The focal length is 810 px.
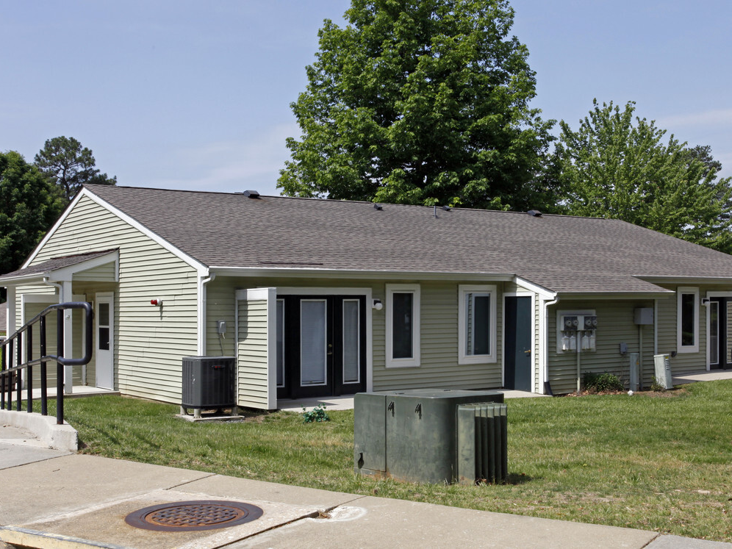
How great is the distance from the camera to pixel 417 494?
22.5 ft

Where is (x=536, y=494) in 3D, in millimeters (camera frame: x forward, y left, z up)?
(7073, -1501, -1930)

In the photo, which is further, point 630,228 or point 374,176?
point 374,176

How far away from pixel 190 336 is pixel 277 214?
4912 mm

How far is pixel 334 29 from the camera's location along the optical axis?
35785 millimetres

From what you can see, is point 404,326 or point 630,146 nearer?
point 404,326

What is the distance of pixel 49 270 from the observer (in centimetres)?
1558

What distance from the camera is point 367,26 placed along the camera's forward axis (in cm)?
3451

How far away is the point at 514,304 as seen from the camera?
17.2 meters

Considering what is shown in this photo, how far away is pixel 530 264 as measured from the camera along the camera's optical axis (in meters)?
18.4

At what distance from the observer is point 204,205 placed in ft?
59.3

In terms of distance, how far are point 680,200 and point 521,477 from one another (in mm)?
38269

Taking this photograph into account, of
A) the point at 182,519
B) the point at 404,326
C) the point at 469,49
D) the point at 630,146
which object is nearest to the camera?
the point at 182,519

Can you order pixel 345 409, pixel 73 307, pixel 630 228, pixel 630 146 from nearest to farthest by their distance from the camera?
pixel 73 307, pixel 345 409, pixel 630 228, pixel 630 146

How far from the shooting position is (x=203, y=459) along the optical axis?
8.37m

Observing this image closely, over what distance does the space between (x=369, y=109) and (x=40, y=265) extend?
18.2m

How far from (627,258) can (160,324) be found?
1241 cm

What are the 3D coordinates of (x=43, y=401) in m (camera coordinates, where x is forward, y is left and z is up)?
(9.10, 3.59, -1.42)

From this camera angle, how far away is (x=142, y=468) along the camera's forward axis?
7.64 meters

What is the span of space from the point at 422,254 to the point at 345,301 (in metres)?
2.64

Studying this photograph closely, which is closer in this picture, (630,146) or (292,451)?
(292,451)

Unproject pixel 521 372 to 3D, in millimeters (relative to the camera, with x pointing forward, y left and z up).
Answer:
(17047, -3290, -2068)

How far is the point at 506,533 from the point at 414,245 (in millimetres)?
13128
